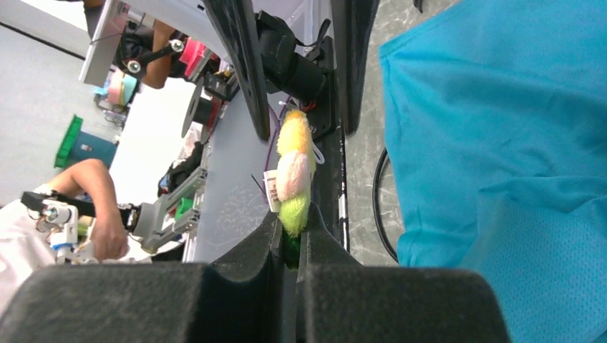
[request] Determine the distance from pixel [494, 328] to the brooch located at [293, 178].
[reply] ~83 millimeters
[request] Which has more distance from the camera: pixel [540, 121] or the brooch located at [293, 178]?
[reply] pixel [540, 121]
[request] Which has the lower depth value, pixel [349, 96] or pixel [49, 93]?
[reply] pixel [349, 96]
[request] Tell me: pixel [412, 28] or pixel [494, 328], which is nearer the camera?
[reply] pixel [494, 328]
[request] Which lies at a shorter distance from the camera: pixel [278, 255] or pixel [386, 186]?
[reply] pixel [278, 255]
[request] How distant is pixel [349, 96] from pixel [386, 186]?
[reply] ~228 millimeters
